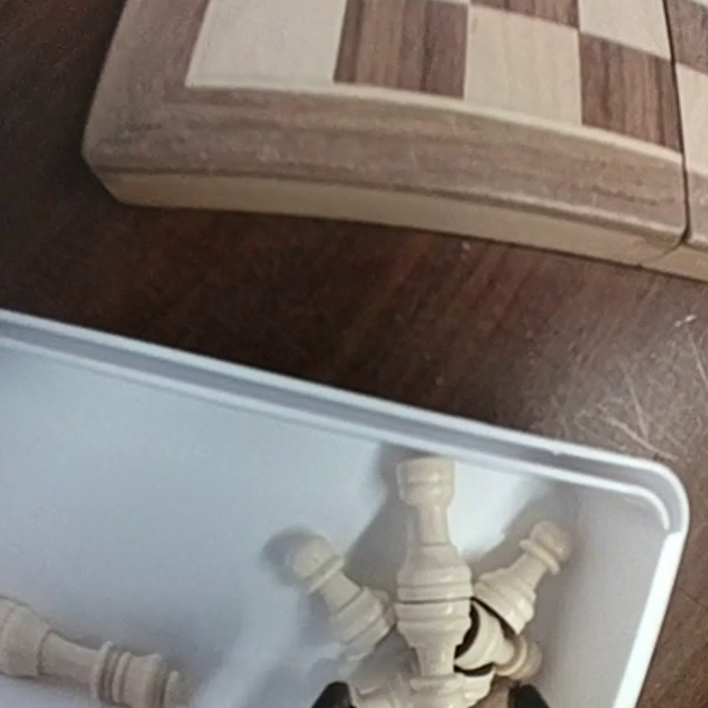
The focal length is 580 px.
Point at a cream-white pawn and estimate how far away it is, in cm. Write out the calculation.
Pixel: (363, 618)
Edge pixels: (306, 535), (378, 642)
Apparent size = √((378 − 306)² + (642 − 535)²) = 129 px
Actual size ≈ 2.9 cm
Depth = focal length × actual size / apparent size = 580 × 2.9 / 129 = 13.0 cm
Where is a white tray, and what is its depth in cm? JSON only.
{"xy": [100, 479], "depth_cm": 12.0}
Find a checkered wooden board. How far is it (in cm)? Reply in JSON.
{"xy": [549, 53], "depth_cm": 12.2}
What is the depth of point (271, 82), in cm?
11.0
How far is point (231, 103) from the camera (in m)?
0.108
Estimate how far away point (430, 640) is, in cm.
12.1
